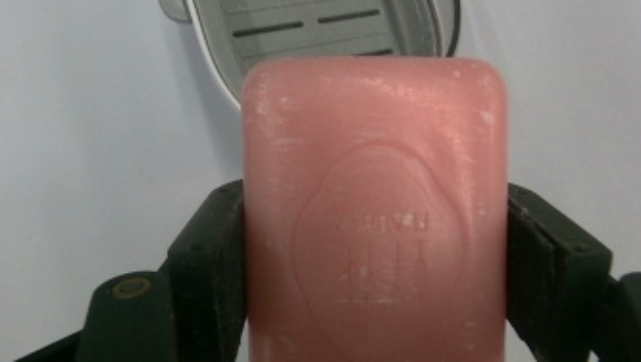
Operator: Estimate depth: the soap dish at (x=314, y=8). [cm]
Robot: The soap dish at (x=314, y=8) sits about 18.8 centimeters away.
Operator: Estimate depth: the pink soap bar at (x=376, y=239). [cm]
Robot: The pink soap bar at (x=376, y=239) sits about 7.7 centimeters away.
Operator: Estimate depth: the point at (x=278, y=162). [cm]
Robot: The point at (x=278, y=162) sits about 7.9 centimeters away.
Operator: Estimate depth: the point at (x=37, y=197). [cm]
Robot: The point at (x=37, y=197) sits about 18.4 centimeters away.
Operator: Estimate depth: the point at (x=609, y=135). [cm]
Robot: The point at (x=609, y=135) sits about 18.0 centimeters away.
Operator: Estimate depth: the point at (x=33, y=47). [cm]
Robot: The point at (x=33, y=47) sits about 19.3 centimeters away.
